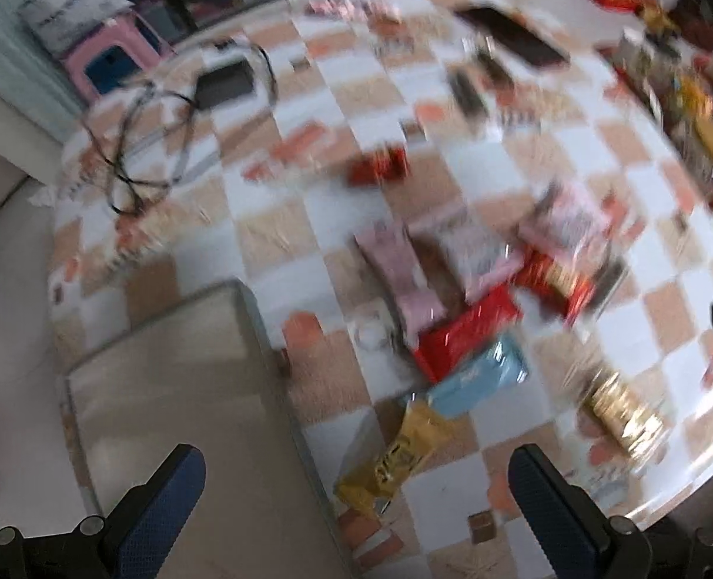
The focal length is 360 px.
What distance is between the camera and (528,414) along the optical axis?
0.24m

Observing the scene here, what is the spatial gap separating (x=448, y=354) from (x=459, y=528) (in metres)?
0.14

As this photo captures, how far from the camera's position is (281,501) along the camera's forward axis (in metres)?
0.24

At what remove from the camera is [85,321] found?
0.30m

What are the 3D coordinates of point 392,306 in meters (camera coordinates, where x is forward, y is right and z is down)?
(0.278, 0.028, 0.013)

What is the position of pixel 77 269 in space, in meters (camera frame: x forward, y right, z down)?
(0.326, -0.320, -0.037)

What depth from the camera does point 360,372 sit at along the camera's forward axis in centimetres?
26.5

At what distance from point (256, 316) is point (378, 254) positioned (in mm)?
108

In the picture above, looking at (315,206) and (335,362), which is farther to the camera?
(315,206)

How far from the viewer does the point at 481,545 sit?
0.701 ft

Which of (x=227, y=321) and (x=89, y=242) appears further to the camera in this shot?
(x=89, y=242)

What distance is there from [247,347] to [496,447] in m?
0.21

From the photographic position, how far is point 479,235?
270mm

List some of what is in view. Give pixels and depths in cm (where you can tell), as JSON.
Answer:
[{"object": "pink stool", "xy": [112, 56]}, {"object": "checkered table", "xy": [482, 91], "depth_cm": 33.8}, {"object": "clear rectangular tray", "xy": [200, 444]}, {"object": "yellow packet", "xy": [394, 458], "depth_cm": 22.9}]

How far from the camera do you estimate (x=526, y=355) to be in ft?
0.84

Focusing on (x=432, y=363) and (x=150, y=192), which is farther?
(x=150, y=192)

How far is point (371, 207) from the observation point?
1.001 feet

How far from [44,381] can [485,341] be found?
1.506 ft
